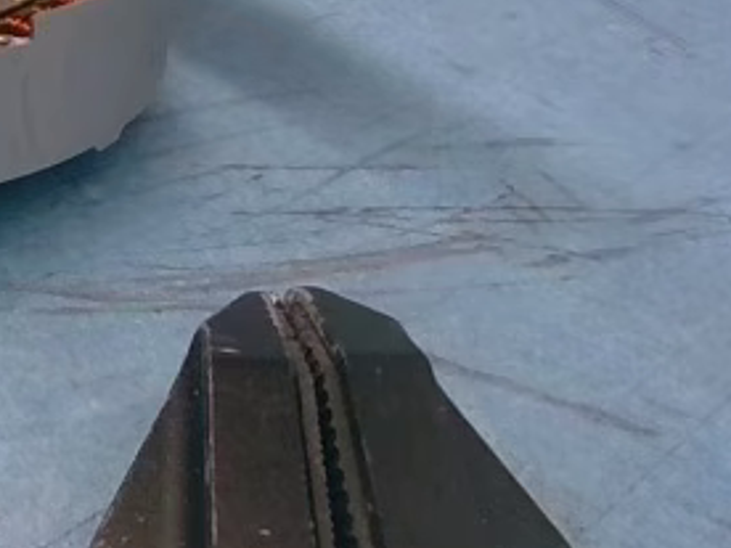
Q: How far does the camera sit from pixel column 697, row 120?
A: 0.208 meters
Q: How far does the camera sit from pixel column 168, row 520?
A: 0.068 meters
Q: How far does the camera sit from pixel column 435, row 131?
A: 0.190 meters
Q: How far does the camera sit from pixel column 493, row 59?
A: 0.213 meters
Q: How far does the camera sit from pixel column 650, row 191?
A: 0.186 meters
